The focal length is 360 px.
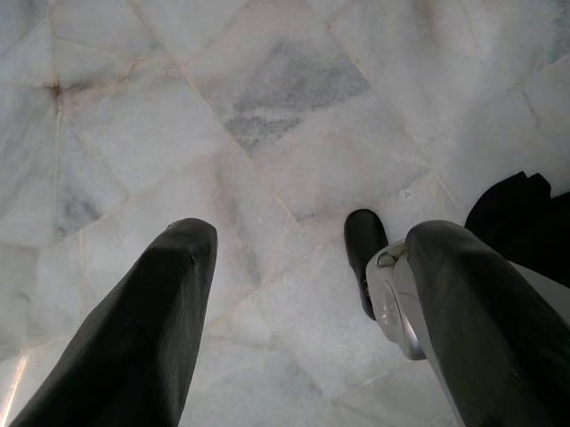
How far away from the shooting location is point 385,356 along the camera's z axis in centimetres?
64.2

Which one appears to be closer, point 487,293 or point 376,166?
point 487,293

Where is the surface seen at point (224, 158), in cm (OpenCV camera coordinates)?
(-11.6, -10.1, 65.6)

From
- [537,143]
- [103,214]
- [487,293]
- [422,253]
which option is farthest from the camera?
[103,214]

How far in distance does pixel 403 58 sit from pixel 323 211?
0.297 meters

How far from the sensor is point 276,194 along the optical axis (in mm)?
649

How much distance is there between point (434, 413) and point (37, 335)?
0.770 meters

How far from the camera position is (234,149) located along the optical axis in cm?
65.3

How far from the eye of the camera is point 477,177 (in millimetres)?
614

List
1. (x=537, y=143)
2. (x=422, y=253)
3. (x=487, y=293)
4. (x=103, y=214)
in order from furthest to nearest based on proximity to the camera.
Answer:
(x=103, y=214)
(x=537, y=143)
(x=422, y=253)
(x=487, y=293)

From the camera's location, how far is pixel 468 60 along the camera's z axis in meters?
0.610

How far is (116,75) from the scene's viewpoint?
67.2cm

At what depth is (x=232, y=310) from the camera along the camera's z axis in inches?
26.26

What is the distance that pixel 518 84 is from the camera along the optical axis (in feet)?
1.985

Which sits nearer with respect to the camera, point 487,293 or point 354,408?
point 487,293

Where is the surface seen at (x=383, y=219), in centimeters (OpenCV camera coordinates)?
(16.5, 0.8, 63.2)

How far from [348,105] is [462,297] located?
599 millimetres

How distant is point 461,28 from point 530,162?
0.841 feet

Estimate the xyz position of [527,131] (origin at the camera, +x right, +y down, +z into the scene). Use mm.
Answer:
(403, -141, 606)

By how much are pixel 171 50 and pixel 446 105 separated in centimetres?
50.0

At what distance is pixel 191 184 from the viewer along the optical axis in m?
0.665

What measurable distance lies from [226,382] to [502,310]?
0.698 m

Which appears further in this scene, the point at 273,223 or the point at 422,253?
the point at 273,223
